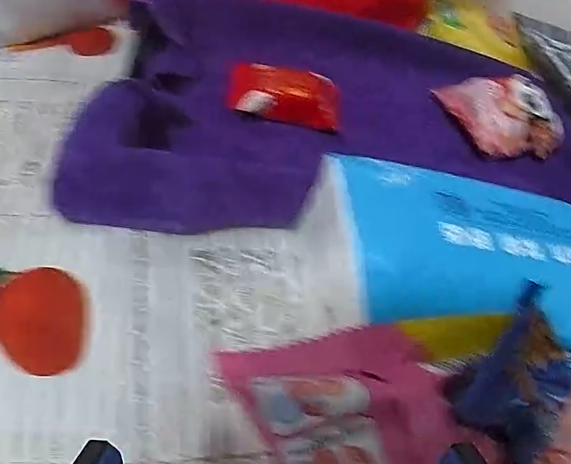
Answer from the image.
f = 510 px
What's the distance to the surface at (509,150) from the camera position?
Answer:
13.1 inches.
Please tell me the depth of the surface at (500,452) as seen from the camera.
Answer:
5.7 inches.
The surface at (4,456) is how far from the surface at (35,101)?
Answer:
8.4 inches.
